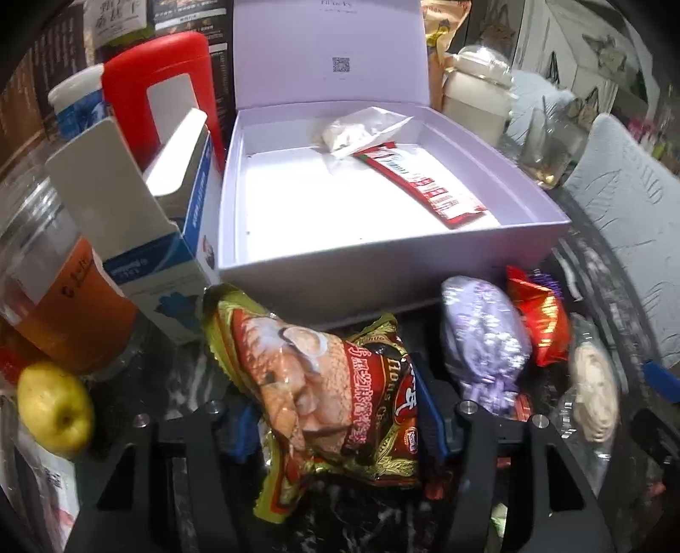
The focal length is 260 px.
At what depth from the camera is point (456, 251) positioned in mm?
114

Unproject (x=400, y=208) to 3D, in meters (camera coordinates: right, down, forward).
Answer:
(0.050, -0.064, 0.199)

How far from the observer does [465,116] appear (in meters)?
0.249

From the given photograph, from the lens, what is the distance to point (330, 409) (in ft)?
0.210

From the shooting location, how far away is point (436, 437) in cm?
6.7

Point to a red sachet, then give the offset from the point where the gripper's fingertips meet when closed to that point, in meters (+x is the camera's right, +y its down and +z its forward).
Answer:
(425,187), offset (0.075, -0.122, 0.076)

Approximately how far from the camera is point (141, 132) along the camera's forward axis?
110 millimetres

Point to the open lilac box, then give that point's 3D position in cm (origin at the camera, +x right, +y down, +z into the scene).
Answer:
(382, 259), at (1.8, -1.1, 10.4)

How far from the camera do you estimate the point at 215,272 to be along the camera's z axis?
0.342 ft

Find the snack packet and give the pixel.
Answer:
(323,383)

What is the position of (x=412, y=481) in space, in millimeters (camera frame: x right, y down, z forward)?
(27, 71, 74)

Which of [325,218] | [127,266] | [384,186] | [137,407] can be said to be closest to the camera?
[127,266]

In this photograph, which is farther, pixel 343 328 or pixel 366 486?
pixel 343 328

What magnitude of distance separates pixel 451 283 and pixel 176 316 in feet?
0.440

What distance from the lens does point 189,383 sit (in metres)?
0.114

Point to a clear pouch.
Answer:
(361, 132)

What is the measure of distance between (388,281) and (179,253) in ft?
0.291

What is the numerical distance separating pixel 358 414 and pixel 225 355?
4.5 cm

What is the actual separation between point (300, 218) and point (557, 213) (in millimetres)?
196

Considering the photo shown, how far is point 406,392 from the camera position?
0.085 metres

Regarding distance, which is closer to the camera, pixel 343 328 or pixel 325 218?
pixel 343 328
